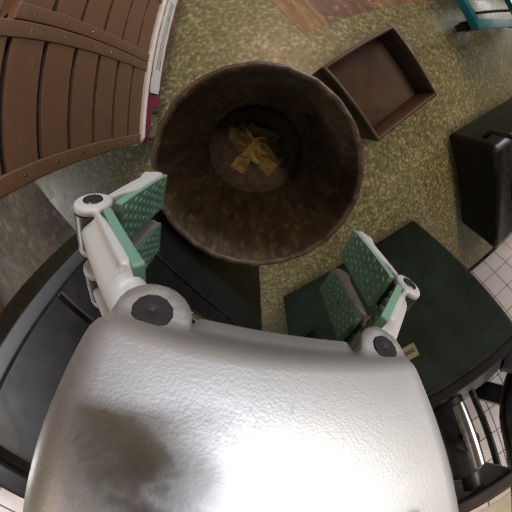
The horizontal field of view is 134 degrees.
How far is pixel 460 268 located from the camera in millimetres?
545

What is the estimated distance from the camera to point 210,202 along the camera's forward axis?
59.3 centimetres

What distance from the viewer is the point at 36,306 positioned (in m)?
0.151

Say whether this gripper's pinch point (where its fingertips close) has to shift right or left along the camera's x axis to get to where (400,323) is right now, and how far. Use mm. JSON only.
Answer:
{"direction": "right", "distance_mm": 56}

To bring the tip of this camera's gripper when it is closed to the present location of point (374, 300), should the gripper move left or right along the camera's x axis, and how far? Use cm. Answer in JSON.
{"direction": "right", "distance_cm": 6.0}

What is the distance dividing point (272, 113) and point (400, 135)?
52.8cm

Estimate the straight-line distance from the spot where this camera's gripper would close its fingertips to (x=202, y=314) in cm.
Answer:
30.0

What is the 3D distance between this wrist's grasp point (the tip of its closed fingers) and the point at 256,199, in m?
0.646

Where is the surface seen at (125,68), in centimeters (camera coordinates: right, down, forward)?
(-31.8, -45.7, 32.3)

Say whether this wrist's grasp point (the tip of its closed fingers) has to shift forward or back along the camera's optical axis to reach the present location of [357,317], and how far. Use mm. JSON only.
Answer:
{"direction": "back", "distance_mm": 25}

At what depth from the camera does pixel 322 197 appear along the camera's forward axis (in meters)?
0.514

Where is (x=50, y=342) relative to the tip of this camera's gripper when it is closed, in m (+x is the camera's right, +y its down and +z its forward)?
(-0.207, 0.098, 0.010)

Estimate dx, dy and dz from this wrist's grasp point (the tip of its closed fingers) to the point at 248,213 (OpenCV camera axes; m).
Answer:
(-0.022, -0.118, 0.524)

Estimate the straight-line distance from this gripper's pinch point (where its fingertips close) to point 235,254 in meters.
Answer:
0.354

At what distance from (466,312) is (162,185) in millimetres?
822

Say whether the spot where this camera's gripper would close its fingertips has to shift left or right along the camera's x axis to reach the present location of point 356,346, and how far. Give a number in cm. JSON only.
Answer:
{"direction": "right", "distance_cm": 2.7}

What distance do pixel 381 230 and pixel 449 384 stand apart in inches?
28.40

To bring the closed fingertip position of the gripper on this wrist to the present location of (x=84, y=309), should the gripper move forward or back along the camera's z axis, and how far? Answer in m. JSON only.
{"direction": "forward", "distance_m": 0.067}

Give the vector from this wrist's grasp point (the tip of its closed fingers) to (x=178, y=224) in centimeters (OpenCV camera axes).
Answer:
(-15.4, -5.3, 28.8)

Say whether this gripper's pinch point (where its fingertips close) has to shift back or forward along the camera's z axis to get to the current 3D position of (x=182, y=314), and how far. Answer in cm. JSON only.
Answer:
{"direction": "back", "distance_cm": 8.9}
